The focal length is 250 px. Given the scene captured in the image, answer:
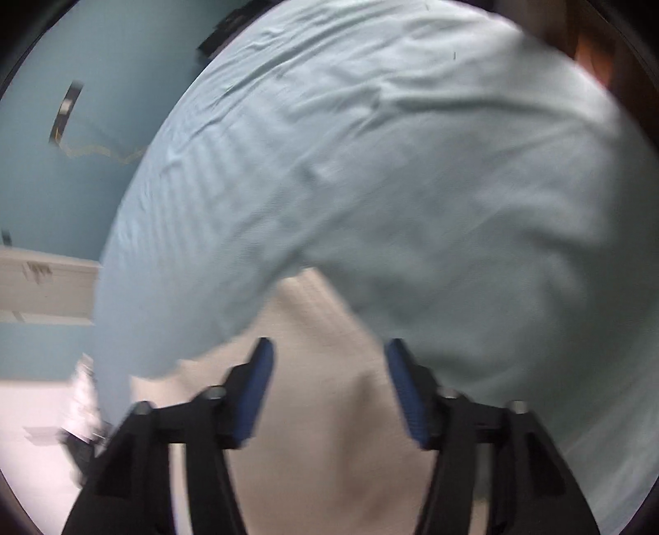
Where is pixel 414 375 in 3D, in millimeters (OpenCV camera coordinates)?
(31, 34, 84)

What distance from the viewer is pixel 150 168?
12.80 inches

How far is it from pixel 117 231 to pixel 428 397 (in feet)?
1.942

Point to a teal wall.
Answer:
(82,165)

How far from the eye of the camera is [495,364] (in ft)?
0.318

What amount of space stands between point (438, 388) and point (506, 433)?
30 mm

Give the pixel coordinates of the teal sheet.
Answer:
(412,185)

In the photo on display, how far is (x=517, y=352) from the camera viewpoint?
0.301 feet

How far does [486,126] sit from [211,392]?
0.191m

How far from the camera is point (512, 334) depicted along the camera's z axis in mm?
95

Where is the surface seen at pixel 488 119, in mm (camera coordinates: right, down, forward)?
(97, -100, 108)

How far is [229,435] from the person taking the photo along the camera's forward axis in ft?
0.194

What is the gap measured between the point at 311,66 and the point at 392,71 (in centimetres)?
9.8

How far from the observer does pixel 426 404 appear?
0.070 meters

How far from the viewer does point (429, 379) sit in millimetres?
81

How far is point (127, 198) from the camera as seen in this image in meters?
0.379
